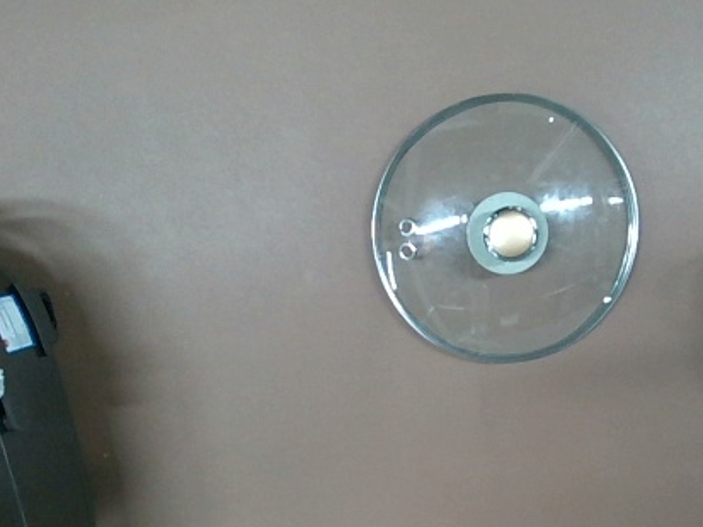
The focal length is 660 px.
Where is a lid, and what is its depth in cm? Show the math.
Location: (506, 209)
Edge pixels: (505, 94), (505, 361)
Apparent span = 361 - 94 = 267 px
True span: about 24.1 cm
Distance = focal length * true span / apparent span = 660 * 24.1 / 267 = 59.6 cm
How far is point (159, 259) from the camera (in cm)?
60.6
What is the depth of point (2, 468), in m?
0.483
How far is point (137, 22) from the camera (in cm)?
56.6
